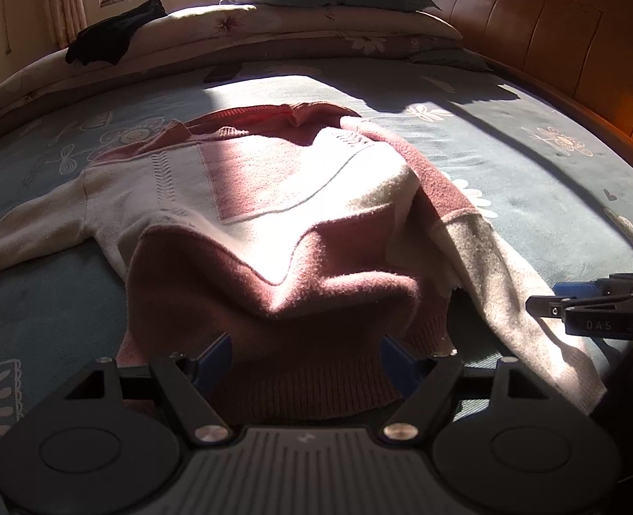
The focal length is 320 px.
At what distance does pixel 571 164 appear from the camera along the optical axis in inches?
19.37

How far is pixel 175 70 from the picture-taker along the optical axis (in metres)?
0.763

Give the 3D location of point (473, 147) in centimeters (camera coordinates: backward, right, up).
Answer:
(-46.8, 26.1, 18.1)

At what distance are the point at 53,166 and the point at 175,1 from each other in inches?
84.53

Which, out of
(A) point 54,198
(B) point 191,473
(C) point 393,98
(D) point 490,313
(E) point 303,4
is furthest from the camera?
(E) point 303,4

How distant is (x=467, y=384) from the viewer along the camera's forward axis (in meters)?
0.084

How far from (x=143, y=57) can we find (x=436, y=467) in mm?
1037

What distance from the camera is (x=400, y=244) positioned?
255 millimetres

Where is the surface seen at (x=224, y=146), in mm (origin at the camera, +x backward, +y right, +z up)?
(-402, -122, 149)

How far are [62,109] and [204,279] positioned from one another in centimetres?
93.0

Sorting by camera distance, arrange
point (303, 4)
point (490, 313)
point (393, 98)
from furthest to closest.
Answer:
1. point (303, 4)
2. point (393, 98)
3. point (490, 313)

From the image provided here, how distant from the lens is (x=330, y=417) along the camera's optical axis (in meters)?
0.181

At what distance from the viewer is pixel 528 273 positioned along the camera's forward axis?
268 mm

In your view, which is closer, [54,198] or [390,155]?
[390,155]

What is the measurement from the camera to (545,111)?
74.8cm

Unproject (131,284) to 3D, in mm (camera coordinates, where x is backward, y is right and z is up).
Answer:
(-174, -112, -16)

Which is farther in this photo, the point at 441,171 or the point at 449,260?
the point at 441,171

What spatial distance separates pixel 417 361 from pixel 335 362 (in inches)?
3.93

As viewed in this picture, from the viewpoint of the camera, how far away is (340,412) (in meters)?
0.183

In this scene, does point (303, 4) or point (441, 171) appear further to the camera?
point (303, 4)

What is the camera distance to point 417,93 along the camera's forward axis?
2.137 feet

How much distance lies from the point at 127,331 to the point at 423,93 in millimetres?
750

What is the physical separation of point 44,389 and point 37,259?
0.167m
